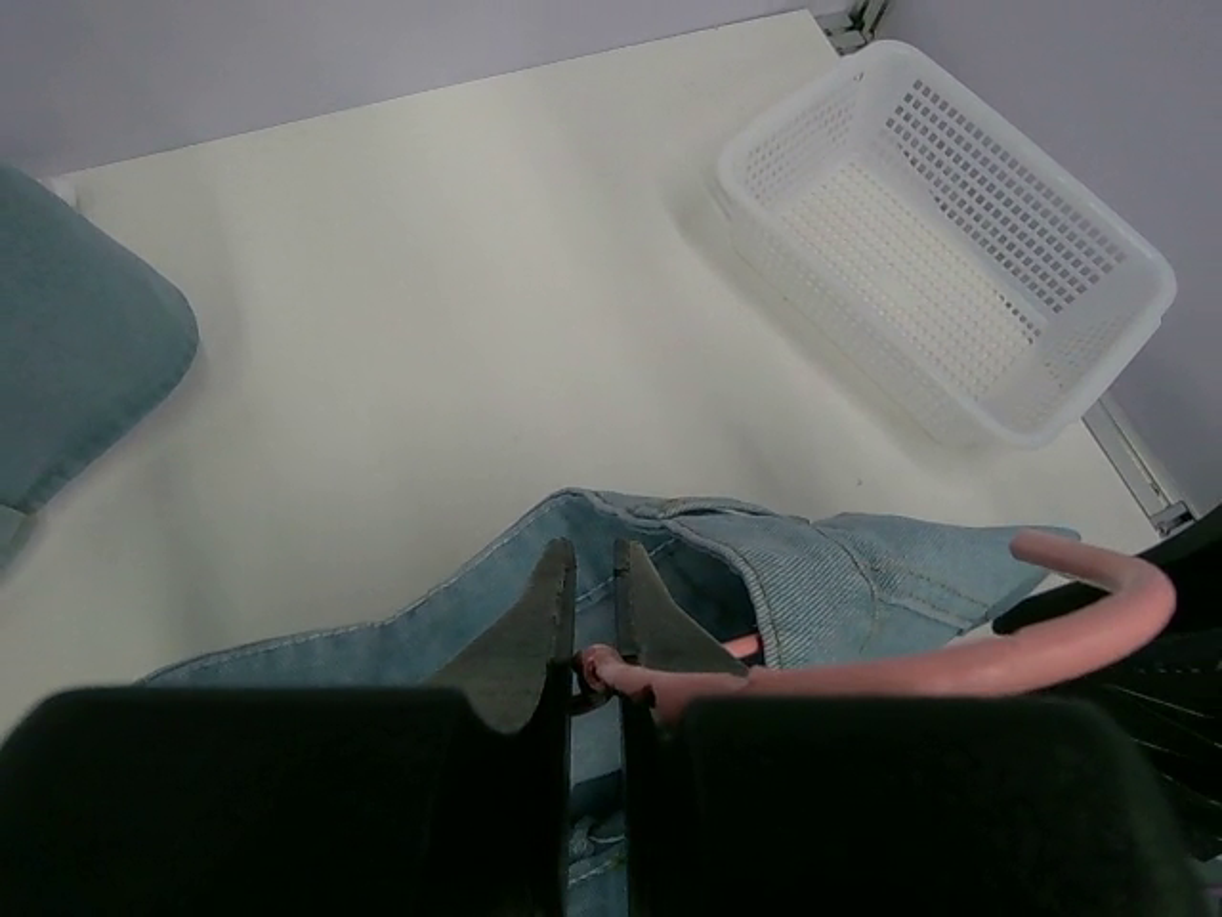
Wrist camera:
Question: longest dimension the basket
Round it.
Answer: approx. 14 in

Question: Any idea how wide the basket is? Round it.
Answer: approx. 10 in

